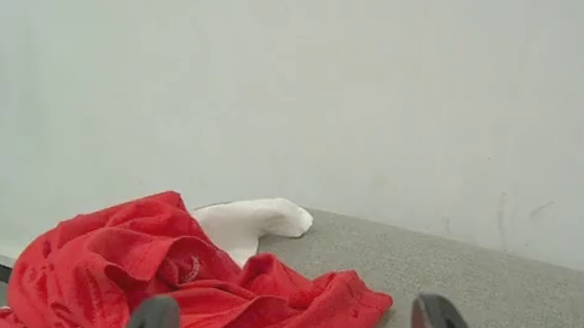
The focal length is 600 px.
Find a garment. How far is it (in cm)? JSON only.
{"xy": [269, 322], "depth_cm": 33.0}
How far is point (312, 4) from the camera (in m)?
0.636
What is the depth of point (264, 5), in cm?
66.0
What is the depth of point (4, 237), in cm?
108.7
